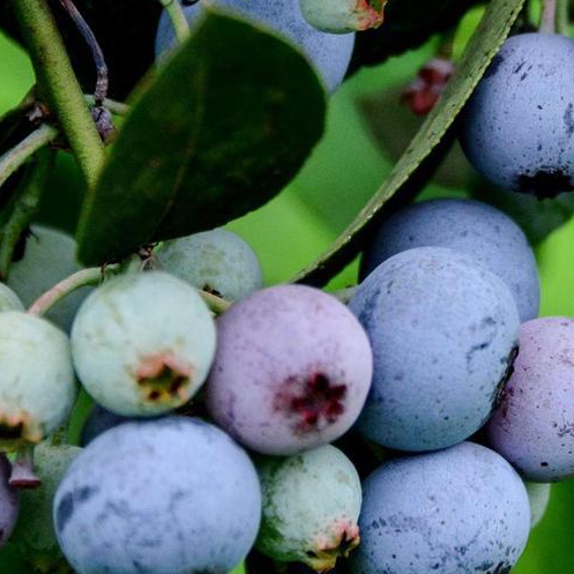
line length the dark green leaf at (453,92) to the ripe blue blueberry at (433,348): 2.6 centimeters
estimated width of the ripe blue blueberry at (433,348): 1.4 centimeters
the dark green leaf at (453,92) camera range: 17.0 centimeters
